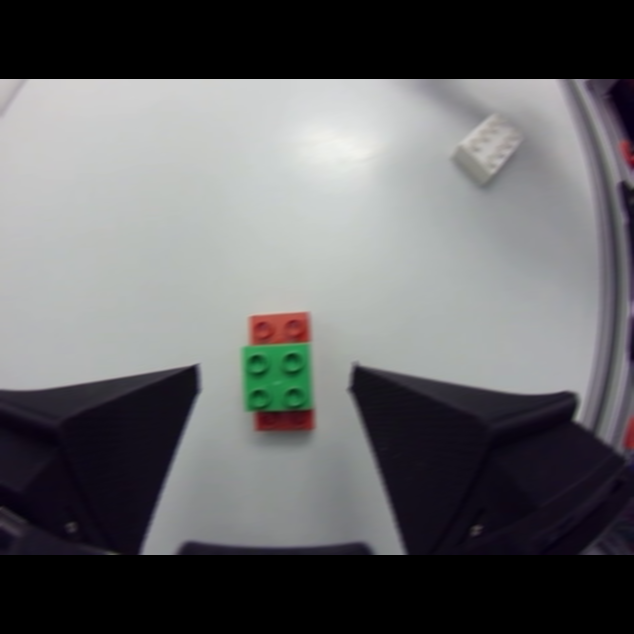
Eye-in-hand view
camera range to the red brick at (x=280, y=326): 14.7 cm
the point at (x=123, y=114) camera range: 19.0 cm
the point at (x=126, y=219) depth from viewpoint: 18.1 cm
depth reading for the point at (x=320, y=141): 18.4 cm
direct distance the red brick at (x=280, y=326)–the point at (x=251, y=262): 5.4 cm
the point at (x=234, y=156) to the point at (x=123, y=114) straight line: 14.3 cm
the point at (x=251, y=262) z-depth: 17.8 cm
